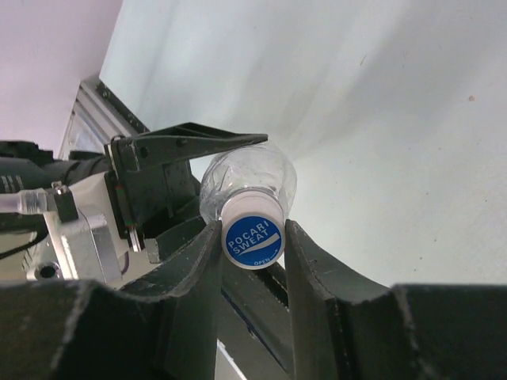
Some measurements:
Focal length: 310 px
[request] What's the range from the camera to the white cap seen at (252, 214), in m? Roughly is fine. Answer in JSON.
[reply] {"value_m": 0.13}
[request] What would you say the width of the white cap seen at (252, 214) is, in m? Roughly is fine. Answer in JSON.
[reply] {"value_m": 0.03}
